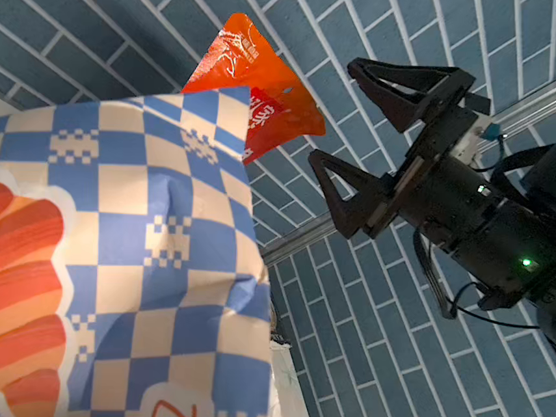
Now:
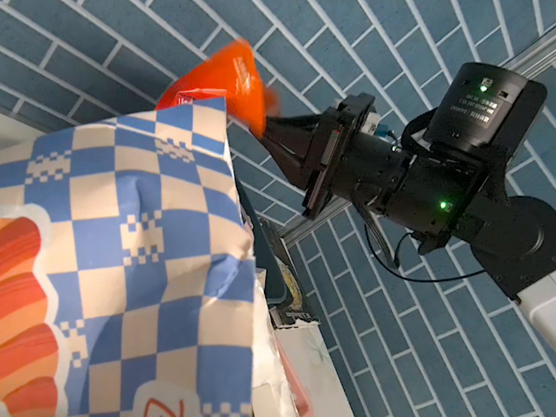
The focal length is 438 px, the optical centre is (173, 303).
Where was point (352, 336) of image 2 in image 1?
[320, 362]
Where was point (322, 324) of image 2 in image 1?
[293, 347]
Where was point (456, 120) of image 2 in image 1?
moved
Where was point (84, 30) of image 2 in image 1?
[92, 25]
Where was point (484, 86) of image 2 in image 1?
moved
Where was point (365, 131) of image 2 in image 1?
moved
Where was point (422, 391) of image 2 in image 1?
out of view
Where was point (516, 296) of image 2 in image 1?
moved
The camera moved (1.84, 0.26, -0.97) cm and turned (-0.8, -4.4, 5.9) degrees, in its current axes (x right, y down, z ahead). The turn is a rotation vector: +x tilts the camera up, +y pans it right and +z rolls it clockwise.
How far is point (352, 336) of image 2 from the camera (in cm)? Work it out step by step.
Same point in image 1: (320, 362)
Lens distortion: small
Corrected for the turn = (320, 362) rotated by (0.8, 4.4, -5.9) degrees = (363, 340)
Parallax in x = 363 - 352 = 11 px
Pixels from centre = 363 - 173 = 190 px
Depth = (focal length × move right - pixels from centre × move ahead) / parallax = (438 × 1.84 - 190 × (-0.97)) / 11 = (805.92 - (-184.3)) / 11 = 990.22 / 11 = 90.0 cm
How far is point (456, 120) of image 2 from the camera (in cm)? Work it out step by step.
Same point in image 1: it moved, so can't triangulate
Depth by eye ≈ 33.4 cm
